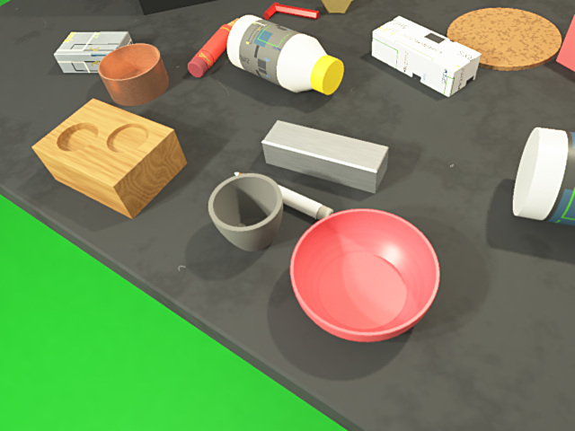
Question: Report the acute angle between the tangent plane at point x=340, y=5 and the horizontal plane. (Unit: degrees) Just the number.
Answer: 90

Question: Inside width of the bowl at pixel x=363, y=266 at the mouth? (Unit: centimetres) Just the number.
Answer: 8.2

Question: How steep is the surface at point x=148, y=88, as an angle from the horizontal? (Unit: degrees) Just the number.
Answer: 89

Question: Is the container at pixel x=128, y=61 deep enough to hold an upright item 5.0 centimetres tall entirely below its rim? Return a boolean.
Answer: false

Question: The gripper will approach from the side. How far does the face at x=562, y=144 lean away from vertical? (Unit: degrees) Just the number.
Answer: 88

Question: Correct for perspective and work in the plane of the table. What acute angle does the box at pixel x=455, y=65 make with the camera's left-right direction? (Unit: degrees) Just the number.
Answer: 52

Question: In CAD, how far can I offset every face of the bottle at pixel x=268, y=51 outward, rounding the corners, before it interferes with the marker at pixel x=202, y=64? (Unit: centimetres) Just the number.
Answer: 2.6

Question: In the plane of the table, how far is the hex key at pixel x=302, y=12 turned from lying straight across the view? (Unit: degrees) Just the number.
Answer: 29

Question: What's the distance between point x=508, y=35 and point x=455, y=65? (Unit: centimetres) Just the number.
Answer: 10.1

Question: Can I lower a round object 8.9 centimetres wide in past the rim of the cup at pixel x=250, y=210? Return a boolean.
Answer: false

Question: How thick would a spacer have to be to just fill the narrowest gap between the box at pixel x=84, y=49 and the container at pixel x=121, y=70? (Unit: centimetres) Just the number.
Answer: 0.6

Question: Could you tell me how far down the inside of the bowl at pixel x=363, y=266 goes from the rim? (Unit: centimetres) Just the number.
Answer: 2.7

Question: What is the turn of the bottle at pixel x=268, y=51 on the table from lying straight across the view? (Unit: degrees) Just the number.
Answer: 41

